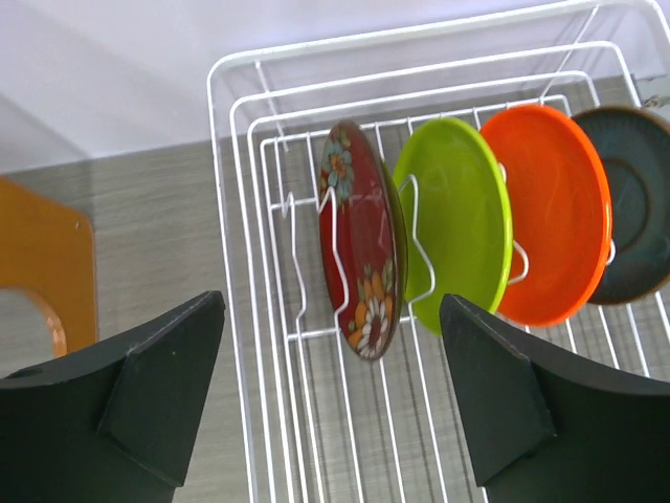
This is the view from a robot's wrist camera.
[request] Suppose the image is mirrored so that its left and right trade places. Is the green plate at column 464, row 219 then on the left or right side?
[reply] left
[request] Bucketing x into two bins where bin 0 is the right half, which does the orange plate at column 557, row 182 fall in, column 0 or column 1?
[reply] column 0
